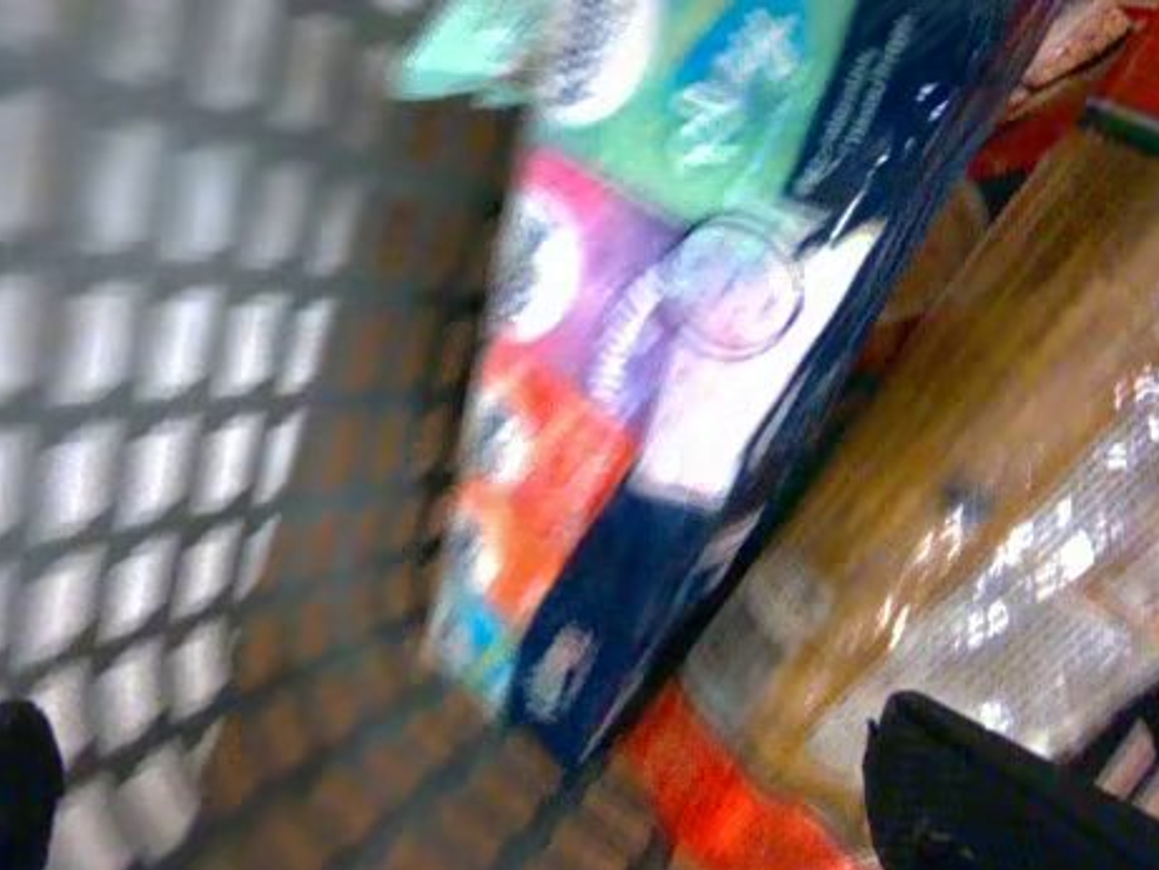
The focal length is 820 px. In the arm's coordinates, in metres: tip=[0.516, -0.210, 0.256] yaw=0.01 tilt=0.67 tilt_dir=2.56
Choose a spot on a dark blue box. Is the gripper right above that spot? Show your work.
Dark blue box: at (687, 378)
Spot straight below the gripper: (797, 529)
Gap right in the picture ~ -0.015 m
Gap up in the picture ~ 0.042 m
Picture right, in the arm's axes = (cos(yaw), sin(yaw)) = (cos(0.01), sin(0.01)) = (1.000, 0.010)
Picture up, in the arm's axes = (-sin(yaw), cos(yaw)) = (-0.010, 1.000)
Move = gap right * picture right + gap up * picture up = -0.015 * (1.000, 0.010) + 0.042 * (-0.010, 1.000) = (-0.015, 0.042) m
Goal = tip + move = (0.516, -0.210) + (-0.015, 0.042) = (0.501, -0.168) m
Distance to move = sqrt((-0.015)**2 + 0.042**2) = 0.045 m
Lined up (within 0.02 m)? 0.045 >= 0.02, so no
